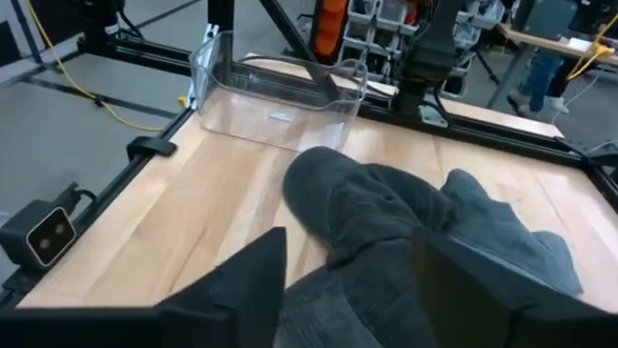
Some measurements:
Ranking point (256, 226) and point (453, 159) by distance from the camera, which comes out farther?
Point (453, 159)

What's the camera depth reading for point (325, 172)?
429 millimetres

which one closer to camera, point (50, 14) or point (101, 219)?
Point (101, 219)

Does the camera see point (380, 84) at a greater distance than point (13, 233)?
Yes

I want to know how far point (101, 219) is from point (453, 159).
539 millimetres

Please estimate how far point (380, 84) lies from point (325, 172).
412 millimetres

